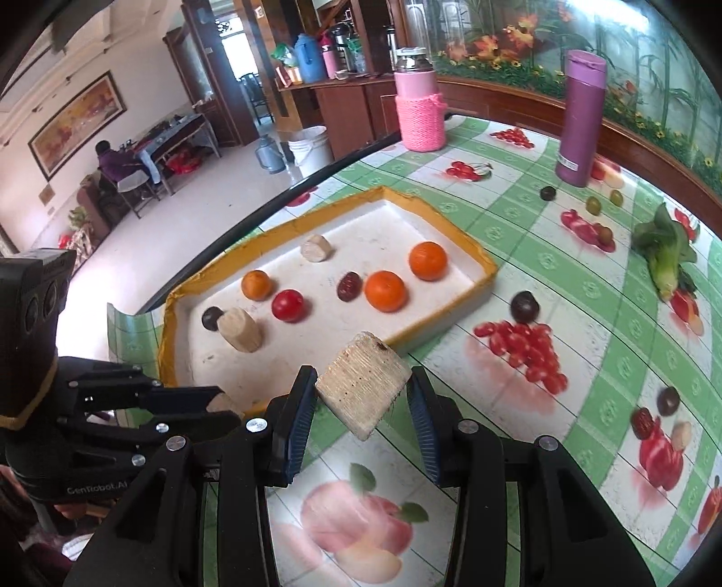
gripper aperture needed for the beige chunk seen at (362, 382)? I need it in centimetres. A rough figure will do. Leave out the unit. 3
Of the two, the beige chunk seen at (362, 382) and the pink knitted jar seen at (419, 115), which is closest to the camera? beige chunk
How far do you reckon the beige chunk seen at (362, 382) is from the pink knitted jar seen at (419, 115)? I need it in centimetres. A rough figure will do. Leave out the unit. 42
